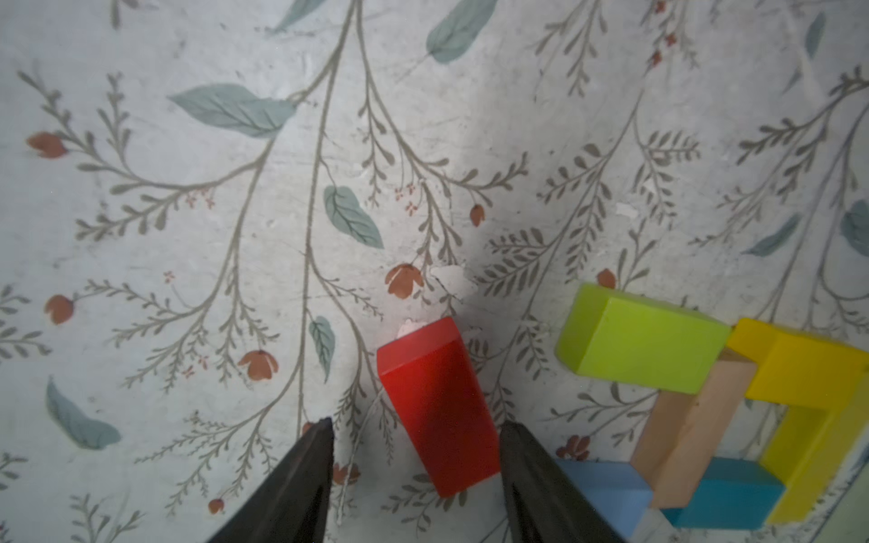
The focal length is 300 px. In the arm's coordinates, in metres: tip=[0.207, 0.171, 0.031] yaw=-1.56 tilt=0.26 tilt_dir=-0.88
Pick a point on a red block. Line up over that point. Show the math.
Red block: at (438, 404)
Going straight down, the gripper lands at: (417, 416)
Offset right in the image ≈ 0.007 m
Offset up in the image ≈ 0.004 m
Image right, in the arm's axes = (cos(yaw), sin(yaw)) = (cos(-1.56), sin(-1.56)) = (0.011, -1.000)
Image up, in the arm's axes = (-sin(yaw), cos(yaw)) = (1.000, 0.011)
Move = offset right × image right + offset up × image up = 0.007 × (0.011, -1.000) + 0.004 × (1.000, 0.011) = (0.004, -0.007) m
Goal = tip + move = (0.207, 0.171) + (0.004, -0.007) = (0.211, 0.164) m
Distance to move = √(0.004² + (-0.007)²) = 0.008 m
Lined up to begin with (within 0.02 m)? 0.008 < 0.02, so yes
